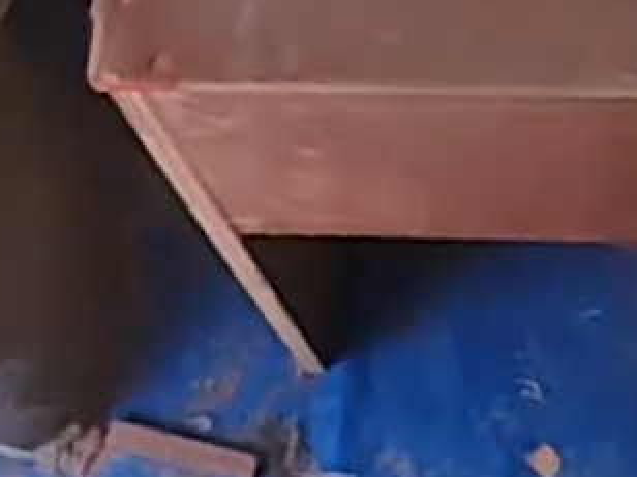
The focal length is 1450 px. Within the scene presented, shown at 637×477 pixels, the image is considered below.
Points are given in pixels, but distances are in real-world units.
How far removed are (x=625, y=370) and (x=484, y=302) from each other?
0.498 ft

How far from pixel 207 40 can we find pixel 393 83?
89mm

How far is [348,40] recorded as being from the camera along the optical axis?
676 mm

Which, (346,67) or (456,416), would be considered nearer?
(346,67)

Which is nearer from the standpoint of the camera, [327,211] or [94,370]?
[327,211]

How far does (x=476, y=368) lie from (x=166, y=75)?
0.774 meters

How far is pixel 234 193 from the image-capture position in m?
0.895

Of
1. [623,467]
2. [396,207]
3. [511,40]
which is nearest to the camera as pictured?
[511,40]

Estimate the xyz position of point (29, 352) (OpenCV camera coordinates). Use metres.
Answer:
(-0.256, 0.102, 1.318)

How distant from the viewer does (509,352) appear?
4.599ft

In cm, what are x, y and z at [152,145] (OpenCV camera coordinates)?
(-8.6, -4.8, 76.5)

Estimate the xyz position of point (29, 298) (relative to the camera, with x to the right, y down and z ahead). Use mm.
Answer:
(-252, 53, 1299)

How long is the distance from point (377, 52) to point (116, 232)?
753 mm

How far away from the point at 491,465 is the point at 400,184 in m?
0.572

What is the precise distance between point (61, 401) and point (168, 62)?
2.490 feet

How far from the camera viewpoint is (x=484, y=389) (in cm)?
139.9

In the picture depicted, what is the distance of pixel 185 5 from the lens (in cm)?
68.9

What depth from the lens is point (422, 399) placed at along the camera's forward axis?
55.17 inches

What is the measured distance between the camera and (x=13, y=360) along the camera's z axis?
1300 mm

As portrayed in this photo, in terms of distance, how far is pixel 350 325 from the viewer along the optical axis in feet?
4.580

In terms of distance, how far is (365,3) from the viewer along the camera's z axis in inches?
26.78

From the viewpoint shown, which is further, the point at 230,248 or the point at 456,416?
the point at 456,416

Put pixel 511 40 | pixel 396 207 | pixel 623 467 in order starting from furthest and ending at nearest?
pixel 623 467 > pixel 396 207 > pixel 511 40
